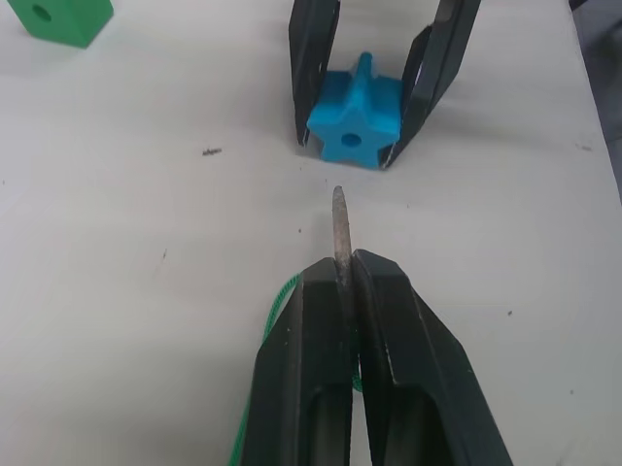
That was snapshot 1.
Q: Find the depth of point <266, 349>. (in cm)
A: 6.8 cm
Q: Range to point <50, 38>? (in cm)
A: 17.2 cm
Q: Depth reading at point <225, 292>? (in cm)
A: 11.4 cm
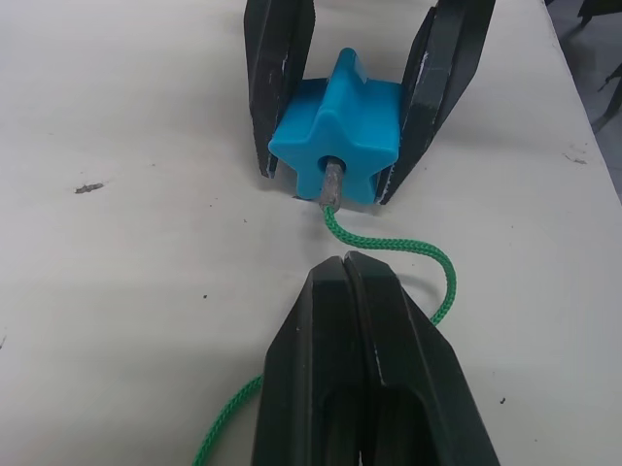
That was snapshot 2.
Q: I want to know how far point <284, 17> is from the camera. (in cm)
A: 9.6 cm
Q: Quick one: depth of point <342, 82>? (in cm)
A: 9.9 cm
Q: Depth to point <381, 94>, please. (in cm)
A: 10.4 cm
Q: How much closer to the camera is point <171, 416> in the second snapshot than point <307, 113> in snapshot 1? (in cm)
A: 4.7 cm
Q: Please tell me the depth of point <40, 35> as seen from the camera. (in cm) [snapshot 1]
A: 17.1 cm
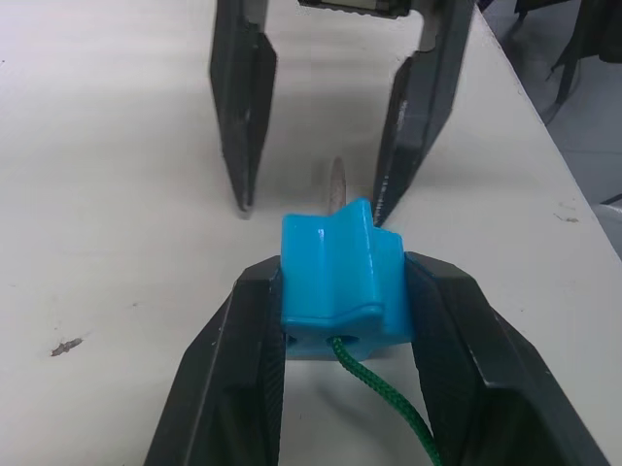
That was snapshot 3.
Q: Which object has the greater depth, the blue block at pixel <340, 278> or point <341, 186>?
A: point <341, 186>
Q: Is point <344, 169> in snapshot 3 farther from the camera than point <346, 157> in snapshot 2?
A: yes
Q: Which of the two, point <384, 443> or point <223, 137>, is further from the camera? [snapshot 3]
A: point <223, 137>
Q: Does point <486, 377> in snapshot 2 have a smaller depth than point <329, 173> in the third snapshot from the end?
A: yes
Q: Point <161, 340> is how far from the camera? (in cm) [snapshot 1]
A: 10.7 cm
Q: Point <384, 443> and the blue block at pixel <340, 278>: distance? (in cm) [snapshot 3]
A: 3.9 cm
